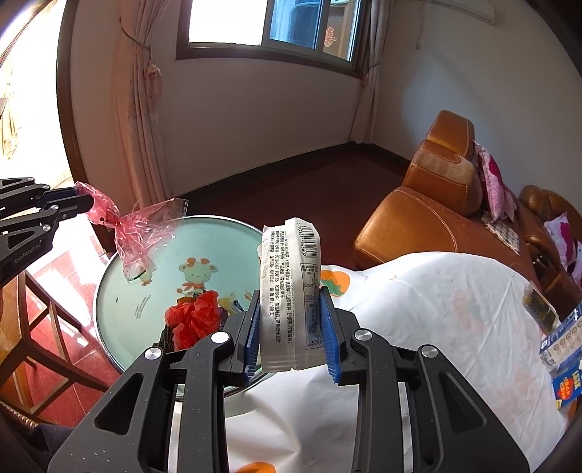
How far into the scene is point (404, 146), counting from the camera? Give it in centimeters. 215.5 cm
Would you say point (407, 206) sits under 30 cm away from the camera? no
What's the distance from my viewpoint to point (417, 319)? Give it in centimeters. 18.1 cm
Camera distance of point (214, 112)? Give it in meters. 1.028 m
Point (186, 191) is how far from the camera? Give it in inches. 46.6 in
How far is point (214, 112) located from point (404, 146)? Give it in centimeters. 208.5 cm
